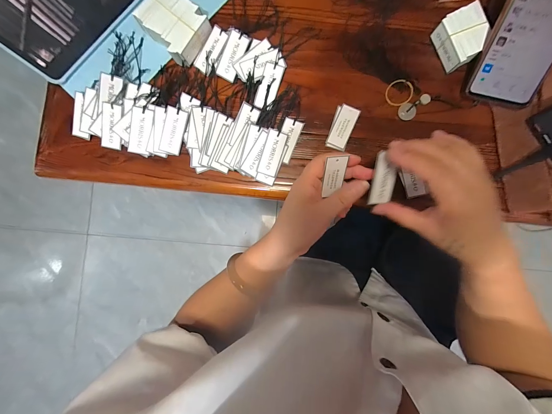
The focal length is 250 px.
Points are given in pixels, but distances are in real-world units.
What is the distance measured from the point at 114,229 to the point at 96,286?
0.262 metres

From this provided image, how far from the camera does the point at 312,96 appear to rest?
0.332 m

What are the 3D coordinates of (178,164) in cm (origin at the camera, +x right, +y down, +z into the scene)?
(-13.1, -5.7, 32.9)

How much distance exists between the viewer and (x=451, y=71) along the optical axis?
323 millimetres

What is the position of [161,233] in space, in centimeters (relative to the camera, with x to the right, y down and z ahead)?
(-48.4, 11.4, 103.7)

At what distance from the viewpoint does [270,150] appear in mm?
312

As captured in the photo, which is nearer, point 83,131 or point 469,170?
point 469,170

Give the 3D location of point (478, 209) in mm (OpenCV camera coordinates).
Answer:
(184, 3, 222)

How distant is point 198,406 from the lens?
0.509 feet

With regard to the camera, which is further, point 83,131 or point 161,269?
point 161,269

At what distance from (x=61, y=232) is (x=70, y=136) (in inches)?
45.40

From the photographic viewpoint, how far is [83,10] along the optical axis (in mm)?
320

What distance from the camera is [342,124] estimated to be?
32.4 cm

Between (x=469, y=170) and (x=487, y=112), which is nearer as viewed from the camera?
(x=469, y=170)

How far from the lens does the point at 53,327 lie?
113.9cm

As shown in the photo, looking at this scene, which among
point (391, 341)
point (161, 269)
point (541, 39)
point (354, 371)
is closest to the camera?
point (354, 371)

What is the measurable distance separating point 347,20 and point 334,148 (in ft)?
0.581

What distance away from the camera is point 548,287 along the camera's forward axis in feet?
3.481

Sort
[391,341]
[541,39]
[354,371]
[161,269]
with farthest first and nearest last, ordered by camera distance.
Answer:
[161,269] > [541,39] > [391,341] > [354,371]

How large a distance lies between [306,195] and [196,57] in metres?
0.244

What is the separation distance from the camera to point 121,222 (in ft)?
3.518

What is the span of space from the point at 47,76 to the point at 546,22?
61.5cm

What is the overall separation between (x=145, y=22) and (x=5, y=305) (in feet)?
5.049
